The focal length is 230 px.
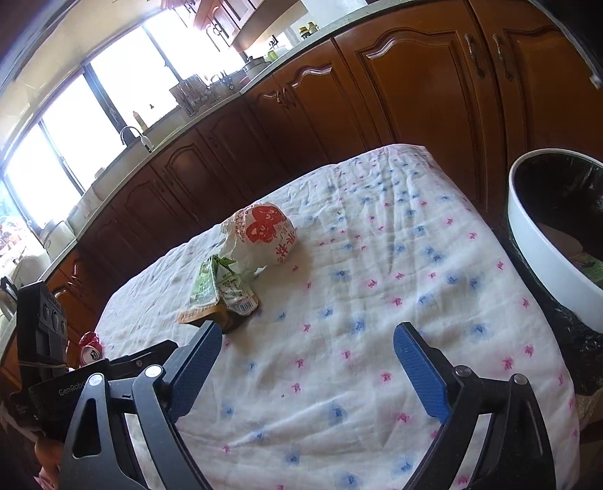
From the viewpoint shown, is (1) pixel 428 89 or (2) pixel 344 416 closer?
(2) pixel 344 416

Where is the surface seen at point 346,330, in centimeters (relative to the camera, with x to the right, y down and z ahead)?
(2.7, 4.7, 14.6)

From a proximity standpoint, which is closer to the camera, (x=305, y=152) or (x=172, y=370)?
(x=172, y=370)

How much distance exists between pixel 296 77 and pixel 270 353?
3.190ft

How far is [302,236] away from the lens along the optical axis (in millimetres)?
241

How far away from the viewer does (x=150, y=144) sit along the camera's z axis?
1235 millimetres

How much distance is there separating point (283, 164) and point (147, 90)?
1370 millimetres

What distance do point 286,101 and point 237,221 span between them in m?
0.960

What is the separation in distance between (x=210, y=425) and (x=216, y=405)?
0.063ft

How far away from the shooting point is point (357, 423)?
0.101m

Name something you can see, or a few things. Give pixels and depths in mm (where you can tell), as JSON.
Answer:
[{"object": "pouch", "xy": [219, 294], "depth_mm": 193}, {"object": "wrapper", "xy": [264, 234], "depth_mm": 213}, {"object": "white-rimmed bin", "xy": [547, 241]}]

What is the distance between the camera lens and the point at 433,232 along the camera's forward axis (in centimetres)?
16.1

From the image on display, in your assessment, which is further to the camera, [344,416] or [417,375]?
[344,416]

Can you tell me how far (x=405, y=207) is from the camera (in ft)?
0.645

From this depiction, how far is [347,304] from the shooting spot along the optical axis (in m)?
0.160

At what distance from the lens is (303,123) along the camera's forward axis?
0.947 metres

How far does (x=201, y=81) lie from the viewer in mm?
1170

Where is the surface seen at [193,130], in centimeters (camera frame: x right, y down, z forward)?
(-64.3, -73.1, 106.7)
